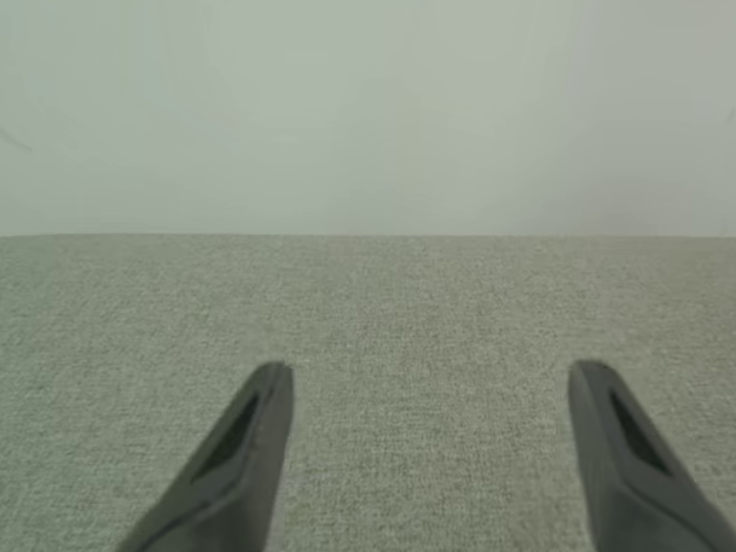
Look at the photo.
1. Report the depth value at the point at (436, 199). Use cm. Leave out the unit.
52.4
2. Of the point at (27, 441) and the point at (262, 29), which has the smaller depth?
point at (27, 441)
3. Estimate the true distance between the point at (256, 138) and the point at (436, 199). Use cm. Leave out the unit.
13.7
4. Camera-to-point at (207, 511) range? Use cm. Leave out the unit.
7.9
5. Could you figure out which of the point at (256, 138) and the point at (635, 437) is farther away?
point at (256, 138)
6. how far is the point at (207, 511) from the point at (635, 437) in real life
Use cm. Leave out the unit.
5.2
